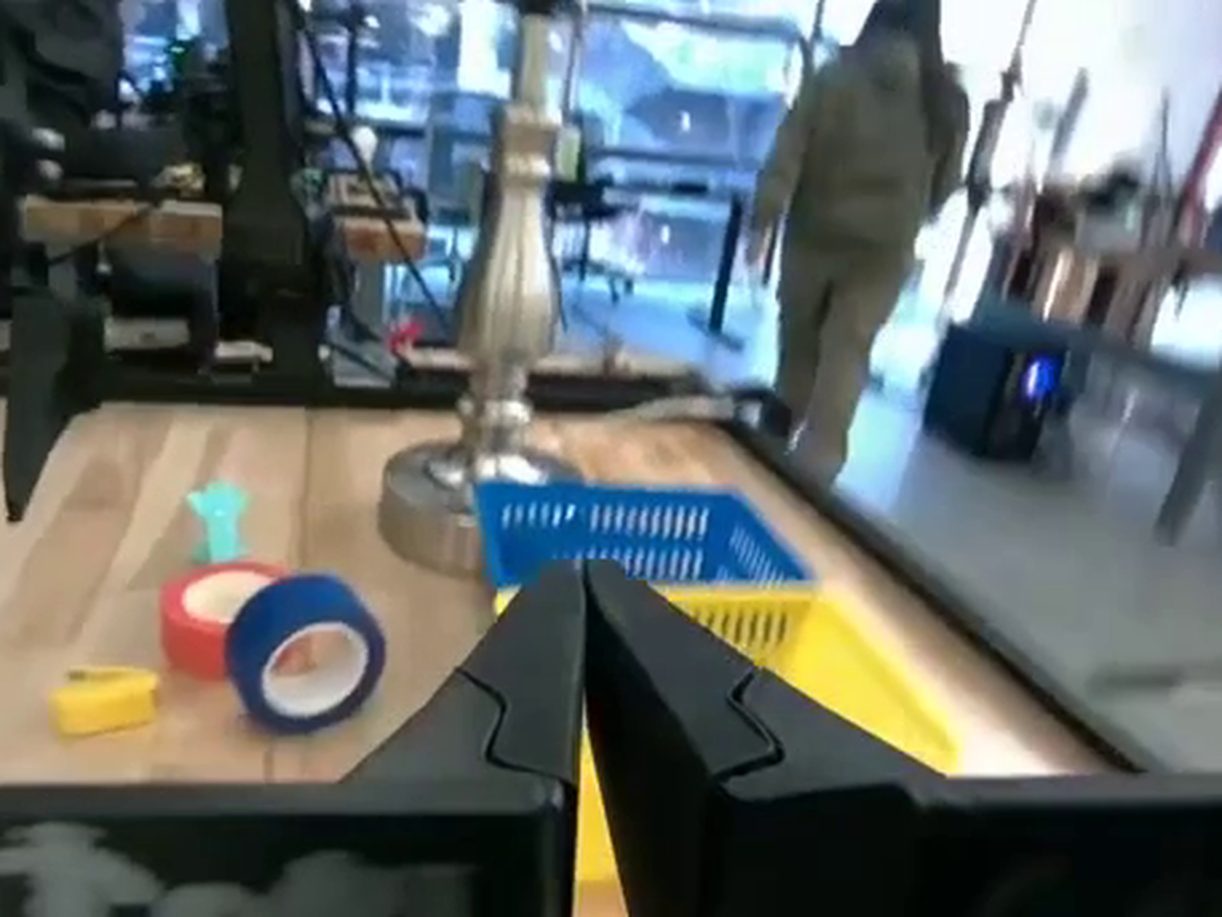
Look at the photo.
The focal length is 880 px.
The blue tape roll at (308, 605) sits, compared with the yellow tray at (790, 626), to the left in the photo.
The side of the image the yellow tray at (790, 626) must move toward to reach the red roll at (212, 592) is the left.
